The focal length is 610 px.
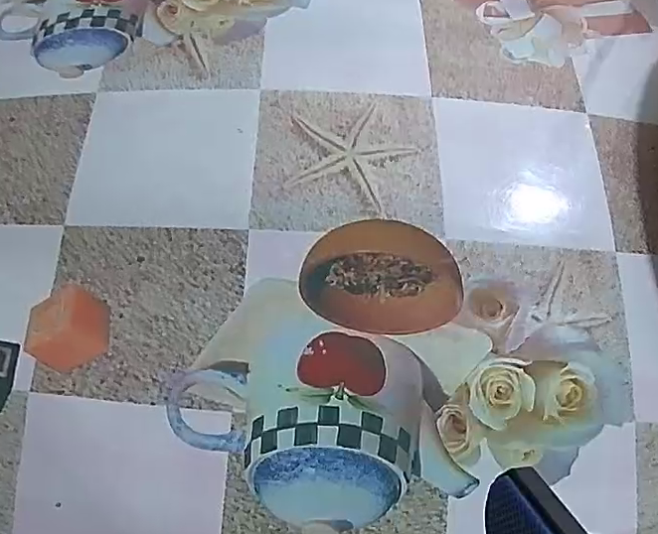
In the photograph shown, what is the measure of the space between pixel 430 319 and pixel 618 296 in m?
0.072

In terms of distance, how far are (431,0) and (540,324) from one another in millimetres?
149

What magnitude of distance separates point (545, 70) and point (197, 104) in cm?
14.6

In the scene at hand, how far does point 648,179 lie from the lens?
0.729 ft

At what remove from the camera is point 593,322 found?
0.197m

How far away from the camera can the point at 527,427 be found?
0.597 ft

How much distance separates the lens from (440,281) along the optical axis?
20.1 centimetres

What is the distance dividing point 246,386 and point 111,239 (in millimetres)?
71

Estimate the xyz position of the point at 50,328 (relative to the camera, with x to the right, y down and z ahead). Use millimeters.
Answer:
(-92, 20, 187)

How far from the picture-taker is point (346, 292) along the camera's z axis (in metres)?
0.198

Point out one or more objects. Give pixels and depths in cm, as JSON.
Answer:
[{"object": "tablecloth", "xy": [158, 147], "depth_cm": 21.8}]

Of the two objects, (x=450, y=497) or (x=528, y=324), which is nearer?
(x=450, y=497)

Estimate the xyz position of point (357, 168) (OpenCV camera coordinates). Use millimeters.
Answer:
(11, -35, 217)

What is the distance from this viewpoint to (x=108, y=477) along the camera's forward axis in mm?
169

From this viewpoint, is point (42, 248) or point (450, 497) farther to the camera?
point (42, 248)

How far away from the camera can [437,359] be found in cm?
19.0

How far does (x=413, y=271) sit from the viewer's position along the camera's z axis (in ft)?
0.663

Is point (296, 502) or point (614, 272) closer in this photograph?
point (296, 502)
